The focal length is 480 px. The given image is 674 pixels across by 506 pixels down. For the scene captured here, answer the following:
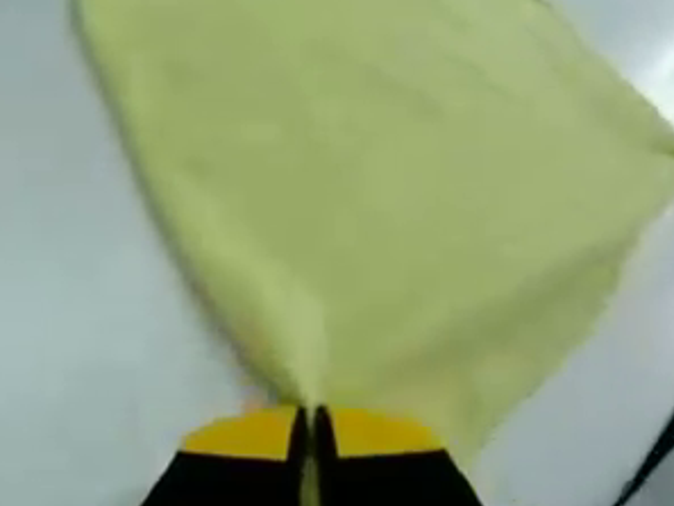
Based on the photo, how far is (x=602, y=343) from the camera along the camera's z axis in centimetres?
21.5

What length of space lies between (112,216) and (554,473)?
0.197 meters

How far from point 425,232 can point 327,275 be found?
0.150ft

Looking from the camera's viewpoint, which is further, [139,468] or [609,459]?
[609,459]

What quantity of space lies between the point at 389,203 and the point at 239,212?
57 mm

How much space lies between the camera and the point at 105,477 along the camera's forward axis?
11.3cm

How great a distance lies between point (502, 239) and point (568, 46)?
0.778ft

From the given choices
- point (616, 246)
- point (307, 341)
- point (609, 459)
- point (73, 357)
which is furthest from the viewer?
point (616, 246)

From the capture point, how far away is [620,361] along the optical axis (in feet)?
0.714

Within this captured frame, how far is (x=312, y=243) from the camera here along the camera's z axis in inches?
6.26

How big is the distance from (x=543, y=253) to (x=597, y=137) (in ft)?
0.450

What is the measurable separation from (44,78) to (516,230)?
20.3 cm

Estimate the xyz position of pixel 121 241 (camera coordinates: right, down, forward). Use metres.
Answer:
(-0.067, -0.002, 0.141)

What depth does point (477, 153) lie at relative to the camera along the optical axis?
21.4cm

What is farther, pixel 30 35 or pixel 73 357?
pixel 30 35

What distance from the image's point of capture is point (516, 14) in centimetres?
31.4

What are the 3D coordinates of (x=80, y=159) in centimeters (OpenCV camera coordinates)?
(-8.6, -2.9, 14.3)

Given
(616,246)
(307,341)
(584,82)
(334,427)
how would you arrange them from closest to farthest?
(334,427), (307,341), (616,246), (584,82)

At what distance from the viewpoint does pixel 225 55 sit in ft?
0.579

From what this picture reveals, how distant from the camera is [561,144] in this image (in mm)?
254

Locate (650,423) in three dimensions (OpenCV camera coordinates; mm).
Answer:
(171, 98, 212)

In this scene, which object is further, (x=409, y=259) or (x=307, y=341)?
(x=409, y=259)

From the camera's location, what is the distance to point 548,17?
342 millimetres
